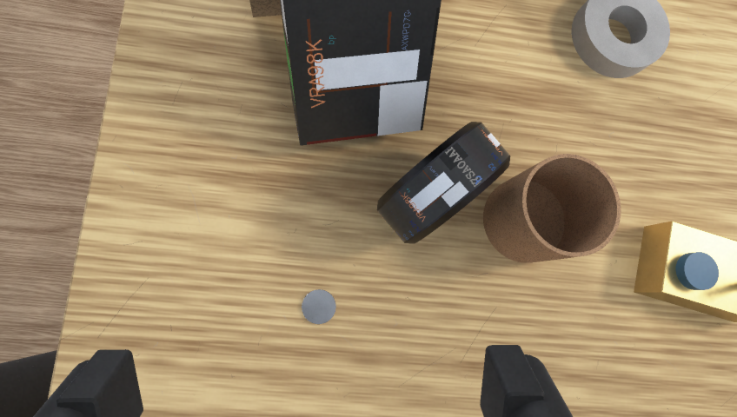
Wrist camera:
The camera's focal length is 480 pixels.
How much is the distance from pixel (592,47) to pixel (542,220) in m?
0.139
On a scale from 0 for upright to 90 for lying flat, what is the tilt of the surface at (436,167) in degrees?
74
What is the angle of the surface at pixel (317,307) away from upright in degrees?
90
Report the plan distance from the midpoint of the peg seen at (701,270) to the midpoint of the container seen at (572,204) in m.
0.113
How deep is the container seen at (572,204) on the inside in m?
0.060
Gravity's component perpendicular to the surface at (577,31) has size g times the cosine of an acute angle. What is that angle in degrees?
90
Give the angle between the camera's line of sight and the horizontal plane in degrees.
78
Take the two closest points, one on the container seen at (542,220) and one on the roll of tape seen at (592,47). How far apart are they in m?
0.106
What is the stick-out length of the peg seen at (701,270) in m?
0.008
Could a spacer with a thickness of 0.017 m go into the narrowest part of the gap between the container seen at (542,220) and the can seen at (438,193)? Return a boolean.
false
